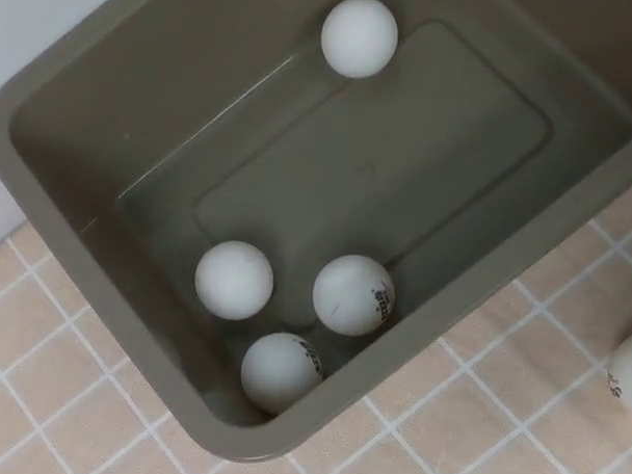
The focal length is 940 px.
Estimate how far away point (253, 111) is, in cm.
52.4
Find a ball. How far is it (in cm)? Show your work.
Pixel: (359, 35)
Edges: (321, 37), (397, 37)
Apparent size = 397 - 321 = 76 px
Real size ≈ 3.9 cm
Distance from the camera = focal length · real size / apparent size = 940 · 3.9 / 76 = 48.2 cm
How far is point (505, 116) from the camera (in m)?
0.493
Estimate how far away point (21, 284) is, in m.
0.527
